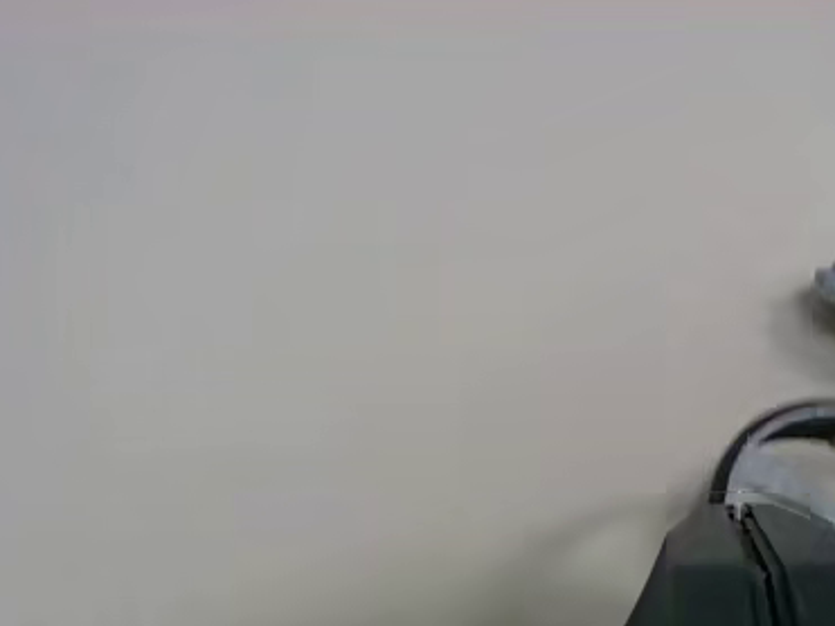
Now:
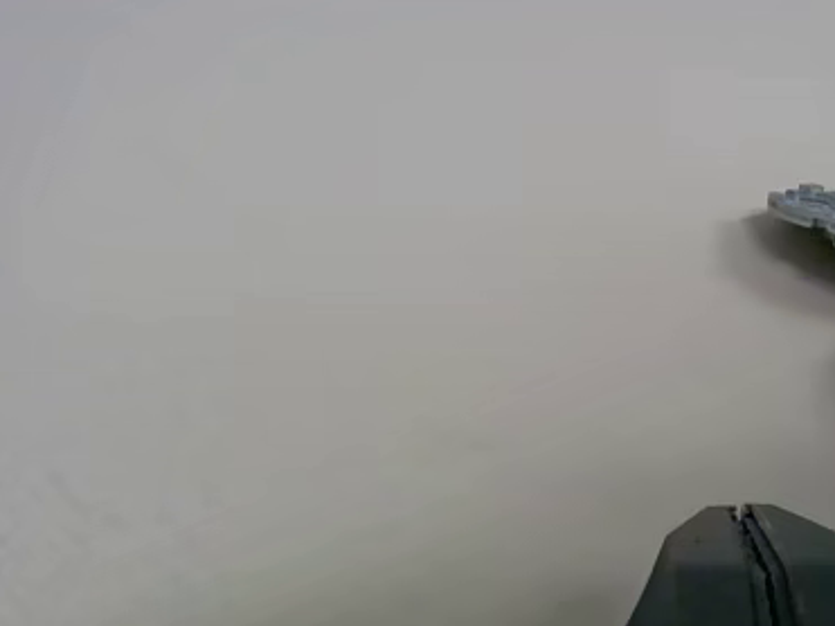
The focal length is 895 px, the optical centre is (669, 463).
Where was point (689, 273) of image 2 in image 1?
[739, 354]
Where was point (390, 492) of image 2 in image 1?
[468, 594]
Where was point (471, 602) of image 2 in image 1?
out of view
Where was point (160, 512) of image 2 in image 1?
[265, 620]
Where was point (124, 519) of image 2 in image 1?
out of view
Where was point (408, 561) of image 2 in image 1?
out of view
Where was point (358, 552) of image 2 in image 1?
out of view
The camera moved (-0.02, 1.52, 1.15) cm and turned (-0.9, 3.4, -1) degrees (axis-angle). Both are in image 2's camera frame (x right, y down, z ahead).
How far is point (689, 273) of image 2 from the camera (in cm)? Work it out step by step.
Match in image 1: (739, 354)
Lens distortion: small
Without the rotation = (739, 354) rotated by (0.9, -3.4, 1) degrees = (688, 341)
Disparity in y = 341 − 273 = 68 px
Pixels from centre = 341 − 463 = -122 px
Depth = (focal length × move down − pixels from centre × move ahead) ÷ disparity = (895 × 1.52 − (-122) × 1.15) ÷ 68 = (1360.4 − (-140.3)) ÷ 68 = 1500.7 ÷ 68 = 22.1 cm
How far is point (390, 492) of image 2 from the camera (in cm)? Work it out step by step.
Match in image 1: (468, 594)
Lens distortion: small
Without the rotation = (468, 594) rotated by (0.9, -3.4, 1) degrees = (410, 578)
Disparity in y = 578 − 492 = 86 px
Pixels from centre = 578 − 463 = 115 px
Depth = (focal length × move down − pixels from centre × move ahead) ÷ disparity = (895 × 1.52 − 115 × 1.15) ÷ 86 = (1360.4 − 132.25) ÷ 86 = 1228.15 ÷ 86 = 14.3 cm
